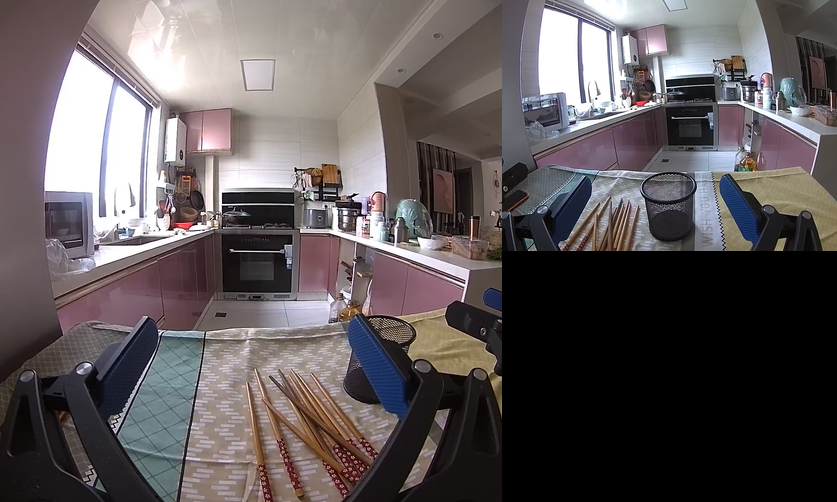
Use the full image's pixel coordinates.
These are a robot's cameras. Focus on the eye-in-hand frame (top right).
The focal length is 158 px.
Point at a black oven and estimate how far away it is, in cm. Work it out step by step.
Position in the image: (691, 126)
Edge pixels: (666, 126), (714, 126)
Size in the image = 714 - 666 = 48 px
Physical size ≈ 76.1 cm
Depth = focal length · physical size / size in the image = 158 · 76.1 / 48 = 250.5 cm
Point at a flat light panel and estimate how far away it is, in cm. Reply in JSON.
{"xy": [673, 0], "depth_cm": 157.4}
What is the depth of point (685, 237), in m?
0.227
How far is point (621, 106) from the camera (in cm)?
247.6
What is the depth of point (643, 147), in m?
1.921
